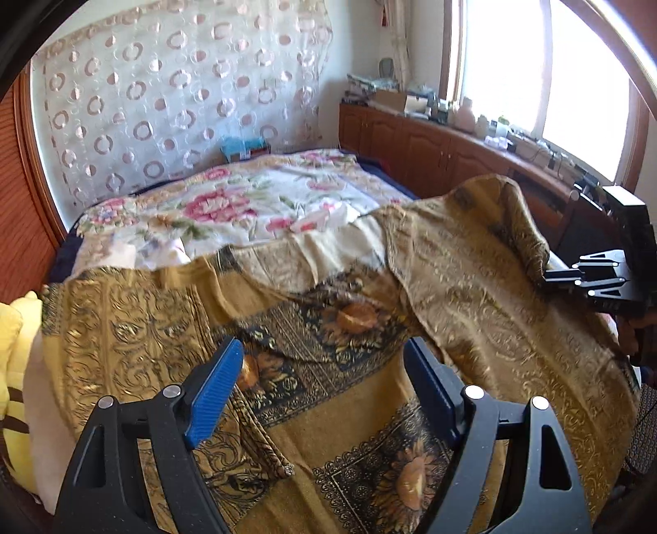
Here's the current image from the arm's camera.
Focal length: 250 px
**Question:** distance camera the wooden cabinet at (431, 144)
A. 129.9 centimetres
B. 215.5 centimetres
C. 593.5 centimetres
D. 357.7 centimetres
**Answer:** A. 129.9 centimetres

**Question:** Which sits in front relative to the camera, the spot at (235, 187) or the spot at (237, 163)?
A. the spot at (237, 163)
B. the spot at (235, 187)
**Answer:** B. the spot at (235, 187)

**Question:** how far is it the spot at (235, 187) to the wooden cabinet at (431, 144)
A. 192.8 centimetres
B. 116.7 centimetres
**Answer:** B. 116.7 centimetres

**Question:** Distance of the bed at (255, 197) from the lens?
A. 91.0 centimetres
B. 55.7 centimetres
C. 34.1 centimetres
**Answer:** A. 91.0 centimetres

**Question:** Quick one: the spot at (416, 288) or the spot at (233, 158), which is farther out from the camera?
A. the spot at (416, 288)
B. the spot at (233, 158)
**Answer:** B. the spot at (233, 158)

**Question:** Relative to the camera, is the spot at (358, 167) farther off than the spot at (253, 155)?
A. Yes
B. No
**Answer:** B. No

**Question:** how far is it the spot at (233, 158) to the bed at (255, 197)
A. 86.4 centimetres
B. 166.2 centimetres
**Answer:** A. 86.4 centimetres

**Question:** How far into the scene is the spot at (405, 111), counting from the camera?
A. 137.4 centimetres
B. 65.5 centimetres
**Answer:** A. 137.4 centimetres

